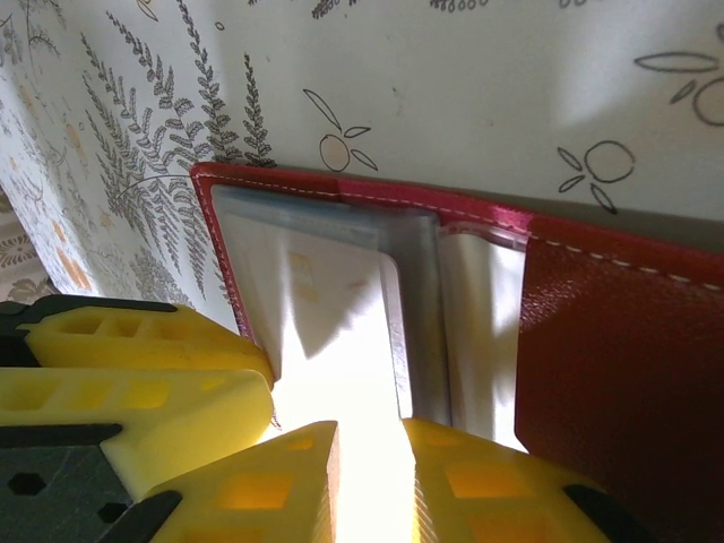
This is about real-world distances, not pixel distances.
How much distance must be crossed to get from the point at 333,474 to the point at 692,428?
0.183 feet

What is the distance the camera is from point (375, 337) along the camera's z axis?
88 mm

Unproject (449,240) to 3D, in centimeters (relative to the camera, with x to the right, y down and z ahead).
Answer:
(1.5, -0.5, 7.6)

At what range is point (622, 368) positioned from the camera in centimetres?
6.2

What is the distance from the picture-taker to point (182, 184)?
14.9 cm

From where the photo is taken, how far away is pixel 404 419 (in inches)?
3.45

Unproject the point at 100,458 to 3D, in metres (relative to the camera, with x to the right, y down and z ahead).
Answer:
(-0.052, 0.037, 0.086)

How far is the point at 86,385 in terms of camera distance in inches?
3.92

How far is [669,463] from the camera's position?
0.208ft

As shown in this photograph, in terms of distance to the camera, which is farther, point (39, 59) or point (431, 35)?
point (39, 59)

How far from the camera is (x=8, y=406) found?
9.2cm

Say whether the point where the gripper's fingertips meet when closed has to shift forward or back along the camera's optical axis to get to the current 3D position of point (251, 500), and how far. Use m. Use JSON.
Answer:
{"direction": "back", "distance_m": 0.023}

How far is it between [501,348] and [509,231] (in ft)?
0.074

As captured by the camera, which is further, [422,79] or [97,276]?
[97,276]

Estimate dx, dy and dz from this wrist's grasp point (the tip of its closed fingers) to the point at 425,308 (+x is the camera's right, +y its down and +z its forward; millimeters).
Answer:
(10, -29, -12)

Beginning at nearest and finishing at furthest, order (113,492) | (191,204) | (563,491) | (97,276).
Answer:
(563,491)
(113,492)
(191,204)
(97,276)

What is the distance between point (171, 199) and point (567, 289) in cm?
14.2

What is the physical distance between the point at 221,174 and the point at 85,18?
81mm

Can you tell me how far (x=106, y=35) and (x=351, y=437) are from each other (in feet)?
0.473

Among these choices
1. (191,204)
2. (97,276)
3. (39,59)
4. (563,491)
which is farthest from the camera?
(97,276)

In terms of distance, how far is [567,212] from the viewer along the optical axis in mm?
64

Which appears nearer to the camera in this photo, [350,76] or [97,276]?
[350,76]

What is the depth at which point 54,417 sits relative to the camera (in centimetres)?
8.9

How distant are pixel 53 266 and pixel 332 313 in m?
0.466

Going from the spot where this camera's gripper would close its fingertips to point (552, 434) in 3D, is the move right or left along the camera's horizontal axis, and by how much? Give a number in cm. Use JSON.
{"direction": "right", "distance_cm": 3.1}

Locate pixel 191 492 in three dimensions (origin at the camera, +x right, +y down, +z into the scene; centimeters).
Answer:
(-2.5, 3.2, 6.3)

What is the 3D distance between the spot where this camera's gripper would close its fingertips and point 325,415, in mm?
32
